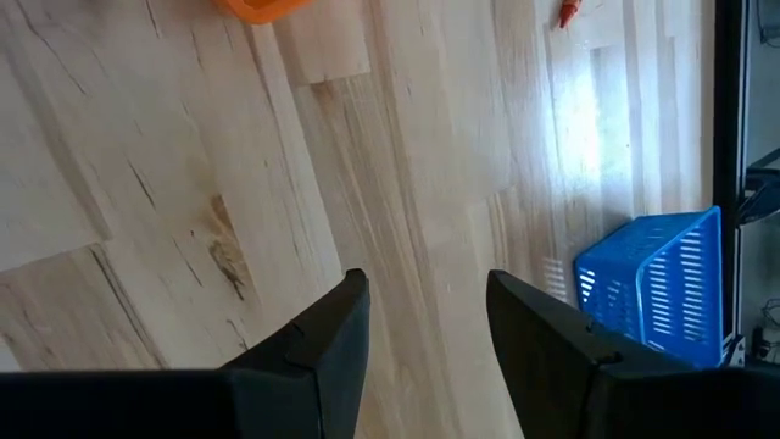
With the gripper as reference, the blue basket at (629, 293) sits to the right.
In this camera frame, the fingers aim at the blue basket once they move down.
